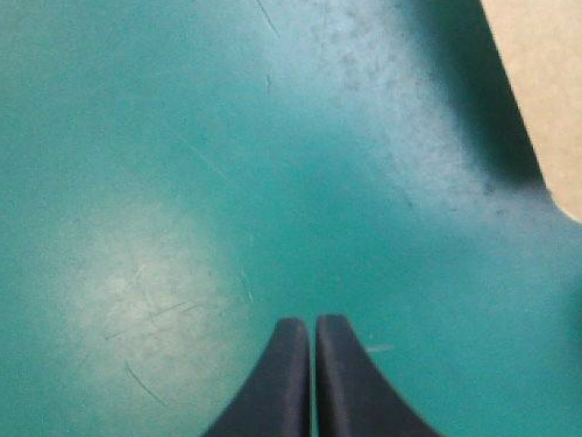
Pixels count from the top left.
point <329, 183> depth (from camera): 19.3cm
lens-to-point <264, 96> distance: 19.1cm
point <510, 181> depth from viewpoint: 18.6cm
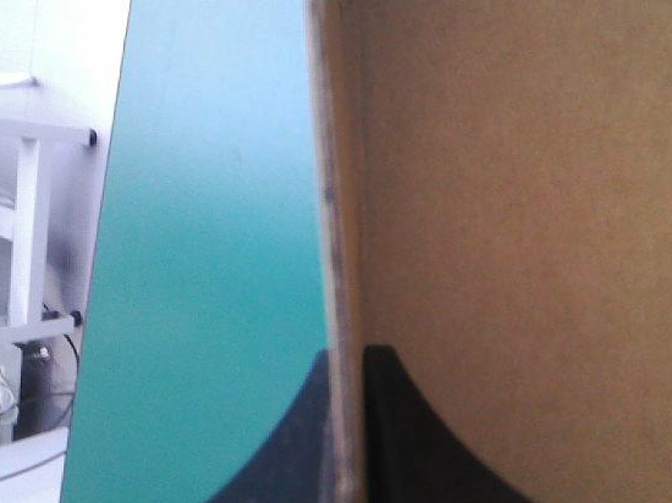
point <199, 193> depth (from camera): 42.9cm
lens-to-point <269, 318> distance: 39.6cm
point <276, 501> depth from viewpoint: 7.0cm
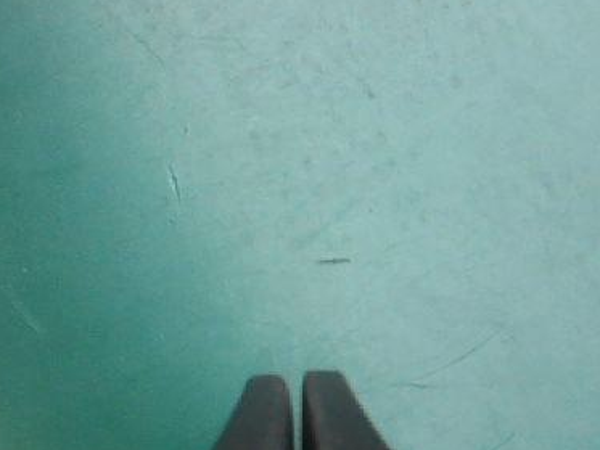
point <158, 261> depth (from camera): 21.7cm
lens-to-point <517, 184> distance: 22.3cm
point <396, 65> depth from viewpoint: 23.2cm
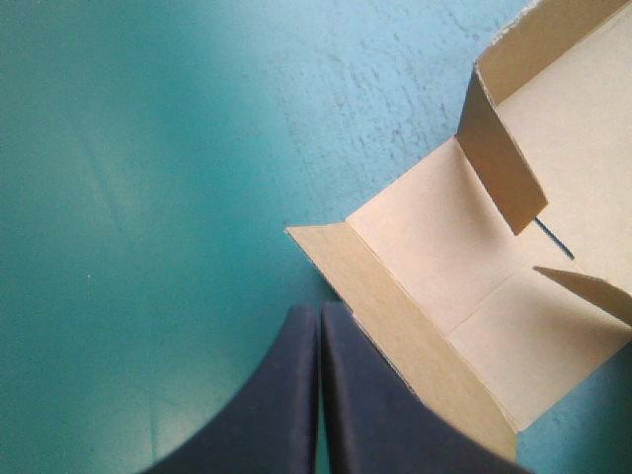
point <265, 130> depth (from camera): 38.9cm
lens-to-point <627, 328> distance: 31.8cm
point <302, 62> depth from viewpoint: 40.0cm
